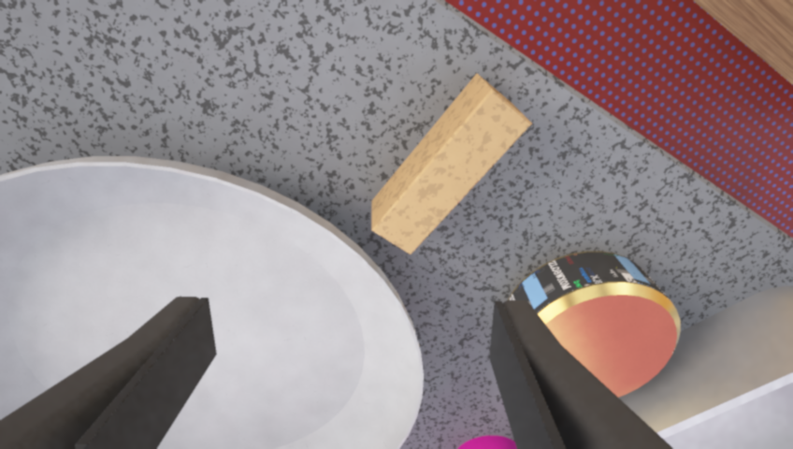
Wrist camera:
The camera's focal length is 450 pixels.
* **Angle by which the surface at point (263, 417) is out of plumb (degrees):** 90°
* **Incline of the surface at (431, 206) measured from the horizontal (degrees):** 0°
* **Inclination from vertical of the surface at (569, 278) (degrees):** 0°
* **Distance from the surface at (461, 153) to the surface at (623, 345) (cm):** 13.5 cm
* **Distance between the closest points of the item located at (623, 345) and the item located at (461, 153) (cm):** 7.1 cm
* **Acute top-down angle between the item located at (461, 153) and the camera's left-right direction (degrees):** 52°
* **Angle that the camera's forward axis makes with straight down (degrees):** 30°
